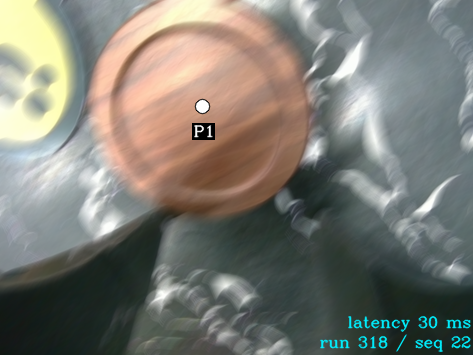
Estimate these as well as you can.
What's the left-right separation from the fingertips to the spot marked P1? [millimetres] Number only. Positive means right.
-12
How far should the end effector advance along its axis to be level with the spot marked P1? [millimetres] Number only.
24
